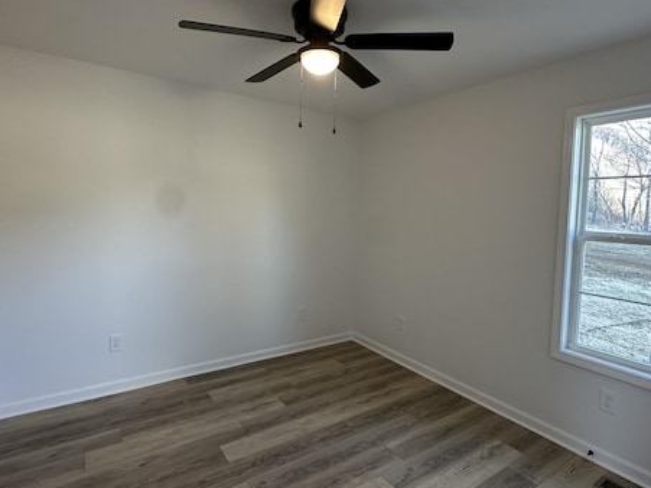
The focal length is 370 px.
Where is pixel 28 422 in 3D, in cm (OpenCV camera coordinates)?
(-191, 115, 254)

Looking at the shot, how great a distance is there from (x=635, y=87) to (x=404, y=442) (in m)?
2.44

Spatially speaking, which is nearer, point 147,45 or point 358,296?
point 147,45

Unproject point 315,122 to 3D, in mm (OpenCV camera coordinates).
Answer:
(-86, -1224, 3648)

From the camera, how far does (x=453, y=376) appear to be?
118 inches

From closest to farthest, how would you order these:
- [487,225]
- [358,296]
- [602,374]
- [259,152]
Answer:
[602,374]
[487,225]
[259,152]
[358,296]

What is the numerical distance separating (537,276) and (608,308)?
1.37 ft

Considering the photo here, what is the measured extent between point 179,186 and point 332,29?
79.1 inches

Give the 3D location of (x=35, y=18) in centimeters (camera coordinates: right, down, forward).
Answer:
(-153, -121, 201)

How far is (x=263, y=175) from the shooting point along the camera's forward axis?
11.3 feet

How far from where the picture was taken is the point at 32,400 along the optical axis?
266cm

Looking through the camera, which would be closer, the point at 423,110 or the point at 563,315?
the point at 563,315

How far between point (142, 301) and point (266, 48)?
6.85 feet

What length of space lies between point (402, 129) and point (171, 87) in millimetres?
1993

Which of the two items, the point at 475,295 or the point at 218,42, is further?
the point at 475,295

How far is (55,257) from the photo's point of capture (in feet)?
8.71

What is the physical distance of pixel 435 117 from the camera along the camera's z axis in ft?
9.99

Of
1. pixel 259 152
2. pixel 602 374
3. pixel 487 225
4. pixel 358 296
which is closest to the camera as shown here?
pixel 602 374

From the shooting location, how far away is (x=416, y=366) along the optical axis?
334cm

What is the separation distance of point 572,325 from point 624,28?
66.5 inches

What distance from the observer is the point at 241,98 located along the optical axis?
127 inches

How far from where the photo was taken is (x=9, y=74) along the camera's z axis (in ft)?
7.95

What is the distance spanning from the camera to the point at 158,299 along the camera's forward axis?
3.04 metres
